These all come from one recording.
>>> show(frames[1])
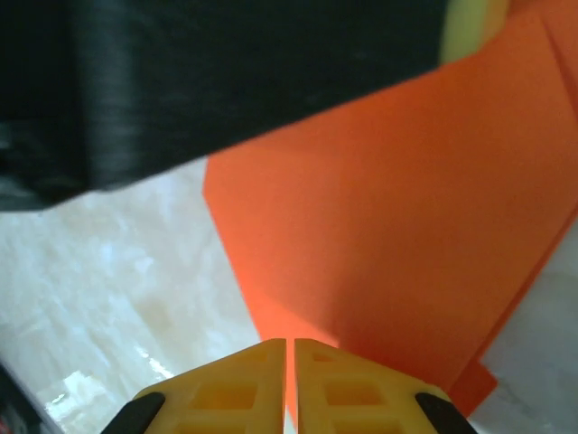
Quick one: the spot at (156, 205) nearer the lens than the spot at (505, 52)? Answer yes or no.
No.

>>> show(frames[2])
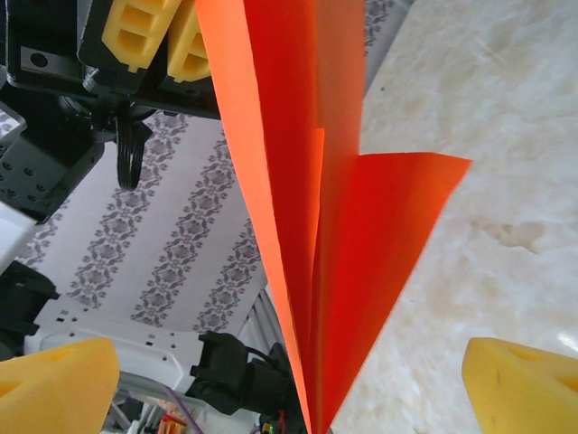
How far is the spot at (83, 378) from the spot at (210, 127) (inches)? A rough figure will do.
Approximately 26 inches.

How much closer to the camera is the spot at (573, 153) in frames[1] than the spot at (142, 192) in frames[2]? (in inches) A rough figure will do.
25 inches.

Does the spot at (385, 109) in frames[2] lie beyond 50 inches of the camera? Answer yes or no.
No.

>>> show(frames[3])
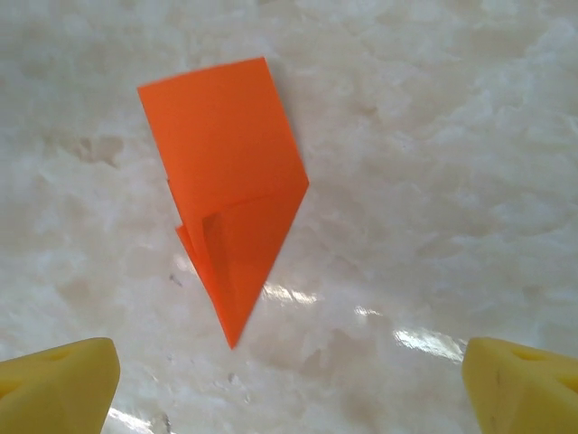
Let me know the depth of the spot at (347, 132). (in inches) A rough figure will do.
Approximately 11 inches.

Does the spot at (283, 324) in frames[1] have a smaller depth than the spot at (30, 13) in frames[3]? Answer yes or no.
Yes.

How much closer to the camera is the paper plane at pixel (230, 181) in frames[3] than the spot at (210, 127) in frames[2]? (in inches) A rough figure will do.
18 inches.

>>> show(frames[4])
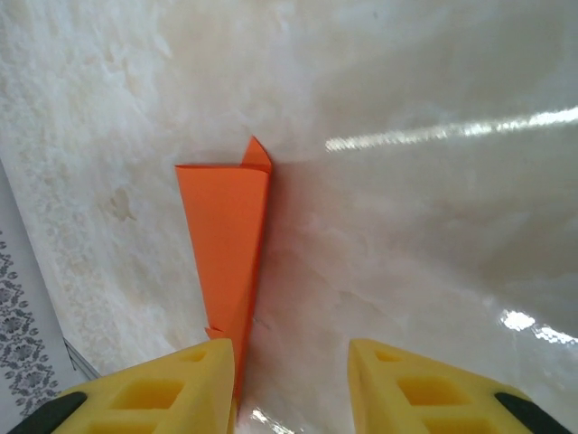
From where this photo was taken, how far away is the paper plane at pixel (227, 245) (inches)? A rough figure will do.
Approximately 7 inches.

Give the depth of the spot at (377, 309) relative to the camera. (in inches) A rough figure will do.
Approximately 5 inches.

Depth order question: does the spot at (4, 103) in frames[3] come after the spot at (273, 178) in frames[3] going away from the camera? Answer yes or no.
Yes.

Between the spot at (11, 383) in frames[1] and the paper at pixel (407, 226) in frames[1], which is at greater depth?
The spot at (11, 383) in frames[1].

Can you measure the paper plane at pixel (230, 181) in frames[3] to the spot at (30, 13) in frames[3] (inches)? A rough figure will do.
Approximately 11 inches.

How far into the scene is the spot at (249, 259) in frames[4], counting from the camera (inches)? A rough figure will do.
Approximately 7 inches.

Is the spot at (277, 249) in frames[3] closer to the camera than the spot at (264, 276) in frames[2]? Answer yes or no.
Yes.

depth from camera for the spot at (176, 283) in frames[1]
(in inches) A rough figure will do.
Approximately 6 inches.

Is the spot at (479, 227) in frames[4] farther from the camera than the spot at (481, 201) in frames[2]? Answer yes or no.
No.

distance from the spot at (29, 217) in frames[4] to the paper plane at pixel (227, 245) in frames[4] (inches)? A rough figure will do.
Approximately 22 inches.

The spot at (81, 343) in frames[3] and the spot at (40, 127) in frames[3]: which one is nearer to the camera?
The spot at (81, 343) in frames[3].

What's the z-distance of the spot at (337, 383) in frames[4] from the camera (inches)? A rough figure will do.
Approximately 6 inches.

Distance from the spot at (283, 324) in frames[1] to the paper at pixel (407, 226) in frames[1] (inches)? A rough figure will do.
Approximately 2 inches.

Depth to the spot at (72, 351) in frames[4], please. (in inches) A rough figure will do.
Approximately 26 inches.

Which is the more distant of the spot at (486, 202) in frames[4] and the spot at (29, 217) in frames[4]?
The spot at (29, 217) in frames[4].

